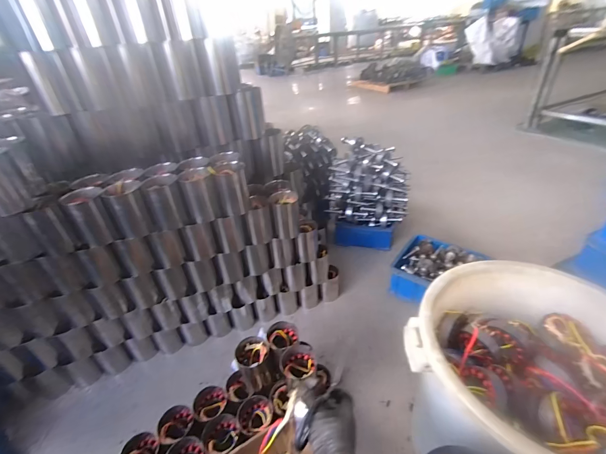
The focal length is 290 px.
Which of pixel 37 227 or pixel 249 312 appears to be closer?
pixel 37 227

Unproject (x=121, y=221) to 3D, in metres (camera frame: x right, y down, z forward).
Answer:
(-0.474, -0.014, 0.769)

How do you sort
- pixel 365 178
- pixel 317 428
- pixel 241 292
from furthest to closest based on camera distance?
pixel 365 178, pixel 241 292, pixel 317 428

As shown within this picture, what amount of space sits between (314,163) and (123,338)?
3.538 feet

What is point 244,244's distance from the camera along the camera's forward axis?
94.8 centimetres

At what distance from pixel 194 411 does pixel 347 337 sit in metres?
0.55

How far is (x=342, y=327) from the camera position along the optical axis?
1119mm

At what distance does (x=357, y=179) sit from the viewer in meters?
1.28

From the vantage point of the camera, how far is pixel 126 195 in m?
0.74

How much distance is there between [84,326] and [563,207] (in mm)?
2771

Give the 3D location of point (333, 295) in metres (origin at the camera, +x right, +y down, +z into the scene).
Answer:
(0.125, 0.283, 1.211)

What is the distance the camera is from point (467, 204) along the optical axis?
2306 millimetres

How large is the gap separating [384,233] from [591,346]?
87.5 centimetres

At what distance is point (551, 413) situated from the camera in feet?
1.56

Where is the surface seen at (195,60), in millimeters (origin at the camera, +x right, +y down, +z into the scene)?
(-324, -504, 886)

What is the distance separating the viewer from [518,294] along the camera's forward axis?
0.68 m

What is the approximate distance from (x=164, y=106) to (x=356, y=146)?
2.588 feet

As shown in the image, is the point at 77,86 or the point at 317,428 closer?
the point at 317,428

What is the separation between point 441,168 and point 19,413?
113.35 inches

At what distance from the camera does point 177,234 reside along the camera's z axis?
0.84 m

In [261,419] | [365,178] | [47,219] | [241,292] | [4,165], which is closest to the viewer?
[4,165]

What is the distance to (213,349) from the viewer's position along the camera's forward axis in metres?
1.13

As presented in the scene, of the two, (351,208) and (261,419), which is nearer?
(261,419)
